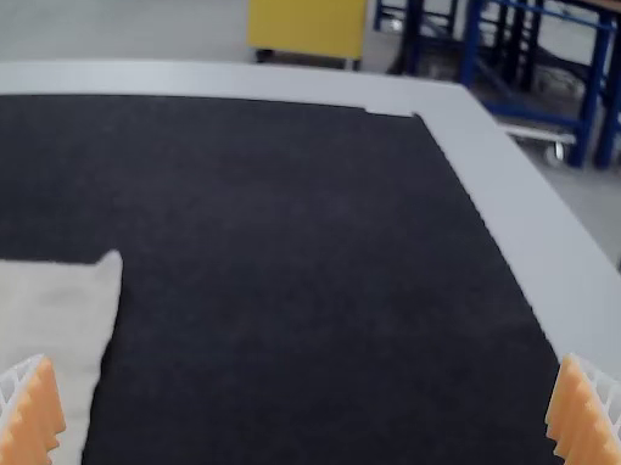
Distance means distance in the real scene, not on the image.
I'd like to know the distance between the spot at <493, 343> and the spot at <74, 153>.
approximately 46.8 cm
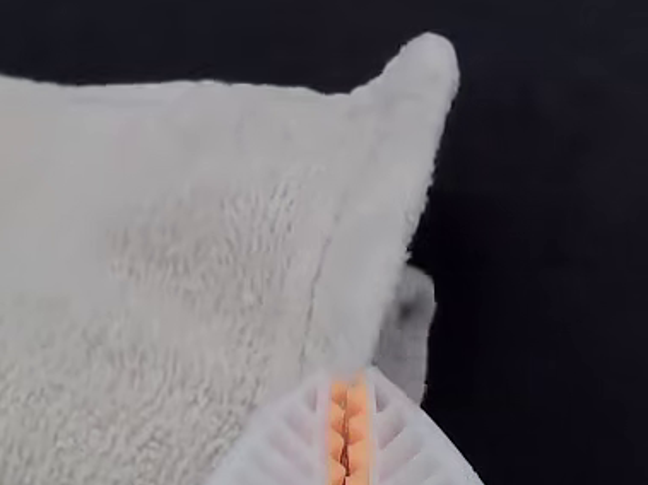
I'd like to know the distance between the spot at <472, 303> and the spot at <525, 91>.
approximately 4.8 cm
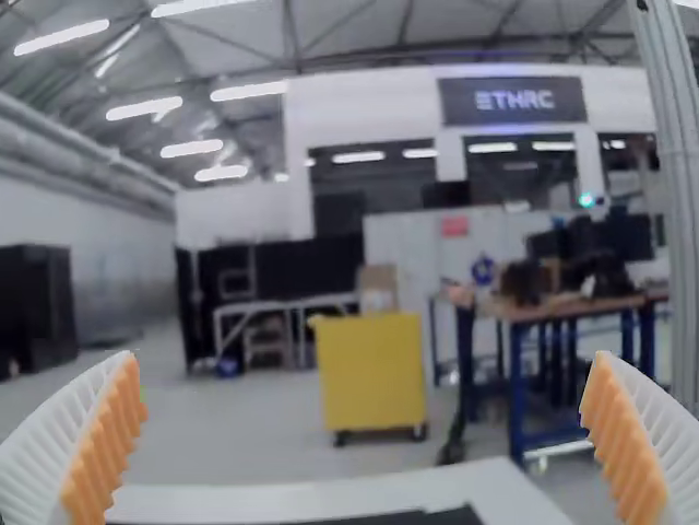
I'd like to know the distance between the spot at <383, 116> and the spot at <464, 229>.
approximately 150.1 cm
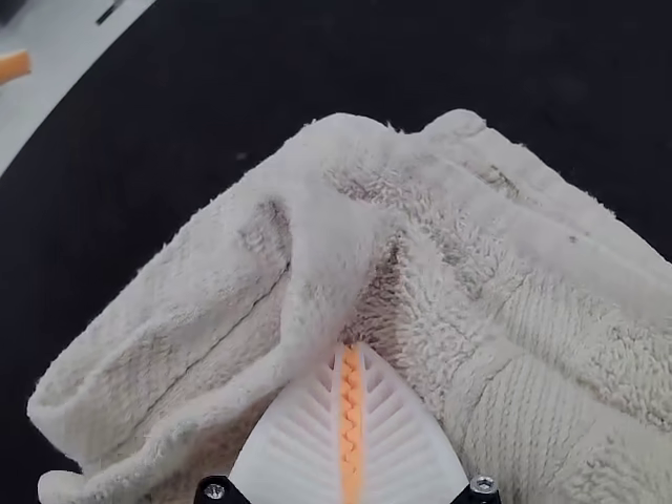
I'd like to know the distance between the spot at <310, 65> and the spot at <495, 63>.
approximately 8.6 cm
